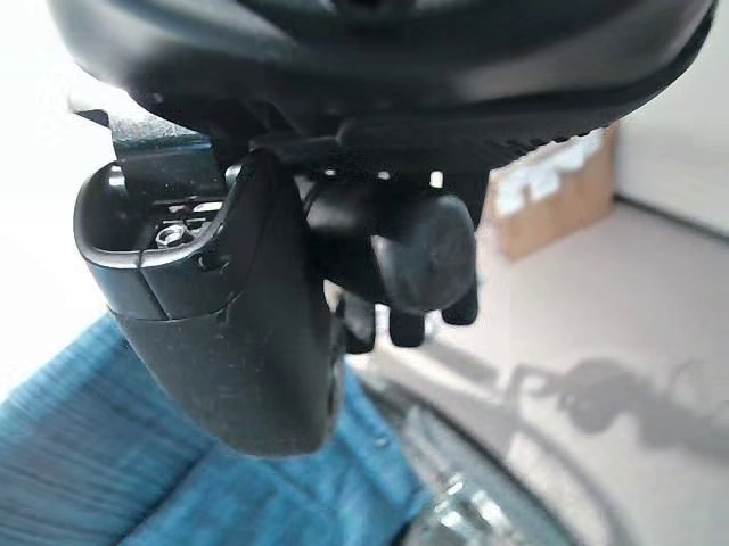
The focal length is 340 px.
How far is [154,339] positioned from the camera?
0.061 metres

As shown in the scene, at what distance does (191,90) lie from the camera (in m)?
0.049

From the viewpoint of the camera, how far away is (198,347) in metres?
0.062

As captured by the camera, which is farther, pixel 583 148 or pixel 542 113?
pixel 583 148

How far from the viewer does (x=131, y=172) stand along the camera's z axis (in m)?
0.058

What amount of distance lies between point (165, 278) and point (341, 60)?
1.59 inches

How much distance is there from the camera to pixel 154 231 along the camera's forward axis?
0.060 m

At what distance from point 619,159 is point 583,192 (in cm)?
10.9

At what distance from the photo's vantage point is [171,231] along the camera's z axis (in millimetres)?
58

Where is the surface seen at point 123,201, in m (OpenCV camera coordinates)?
(-0.043, -0.015, 0.061)

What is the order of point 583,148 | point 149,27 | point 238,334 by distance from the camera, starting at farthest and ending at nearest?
point 583,148, point 238,334, point 149,27

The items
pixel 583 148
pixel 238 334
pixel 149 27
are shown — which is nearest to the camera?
pixel 149 27

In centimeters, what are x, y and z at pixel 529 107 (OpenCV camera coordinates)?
(2.5, -2.7, 5.2)

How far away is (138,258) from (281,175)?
2.8 cm

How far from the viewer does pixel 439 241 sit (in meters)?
0.080

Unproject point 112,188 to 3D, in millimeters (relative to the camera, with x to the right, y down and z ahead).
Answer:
(-45, -17, 62)

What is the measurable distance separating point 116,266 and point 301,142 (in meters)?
0.036

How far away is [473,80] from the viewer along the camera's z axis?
47mm

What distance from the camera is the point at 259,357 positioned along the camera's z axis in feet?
0.217

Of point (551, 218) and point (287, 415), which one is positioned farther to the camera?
point (551, 218)

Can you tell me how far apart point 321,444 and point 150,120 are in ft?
0.255

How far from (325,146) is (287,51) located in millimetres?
19

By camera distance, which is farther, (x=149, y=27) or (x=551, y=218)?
(x=551, y=218)
